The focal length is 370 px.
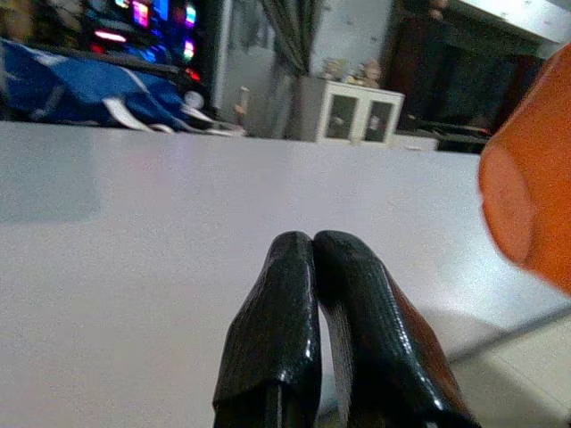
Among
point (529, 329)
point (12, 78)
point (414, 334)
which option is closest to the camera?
point (414, 334)

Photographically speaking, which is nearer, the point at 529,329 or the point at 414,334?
the point at 414,334

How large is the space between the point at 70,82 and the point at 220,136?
305 mm

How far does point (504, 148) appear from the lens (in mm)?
217

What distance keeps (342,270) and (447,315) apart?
22.9cm

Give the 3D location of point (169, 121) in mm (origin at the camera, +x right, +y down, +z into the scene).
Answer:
(-277, -213, 835)

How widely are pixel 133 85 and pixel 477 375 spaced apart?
0.822 m

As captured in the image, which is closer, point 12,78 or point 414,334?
point 414,334

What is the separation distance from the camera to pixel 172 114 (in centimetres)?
85.1

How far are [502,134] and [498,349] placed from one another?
145mm

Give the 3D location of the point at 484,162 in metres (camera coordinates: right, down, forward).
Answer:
(0.129, -0.034, 0.239)

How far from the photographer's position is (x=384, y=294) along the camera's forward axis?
2.70 inches

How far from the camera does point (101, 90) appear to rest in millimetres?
737

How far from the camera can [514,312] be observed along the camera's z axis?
0.961 ft

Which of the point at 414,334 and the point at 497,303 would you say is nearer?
the point at 414,334

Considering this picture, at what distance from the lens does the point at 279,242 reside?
0.304 ft

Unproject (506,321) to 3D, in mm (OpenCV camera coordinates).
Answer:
(167, 83, 279)

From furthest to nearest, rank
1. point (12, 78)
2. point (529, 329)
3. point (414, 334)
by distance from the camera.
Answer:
1. point (12, 78)
2. point (529, 329)
3. point (414, 334)

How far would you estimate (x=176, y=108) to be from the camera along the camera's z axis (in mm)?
872

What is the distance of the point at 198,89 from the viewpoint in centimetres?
97.5

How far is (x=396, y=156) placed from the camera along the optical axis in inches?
33.53

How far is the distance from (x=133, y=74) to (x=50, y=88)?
0.550 ft
